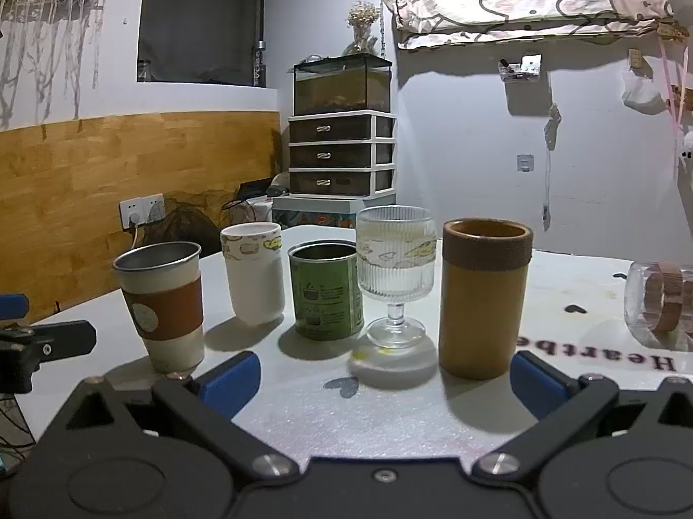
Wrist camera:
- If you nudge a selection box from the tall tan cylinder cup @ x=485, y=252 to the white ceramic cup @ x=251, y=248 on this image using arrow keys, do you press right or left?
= left
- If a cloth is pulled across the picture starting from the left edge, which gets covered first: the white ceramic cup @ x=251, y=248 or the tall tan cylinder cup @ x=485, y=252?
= the white ceramic cup
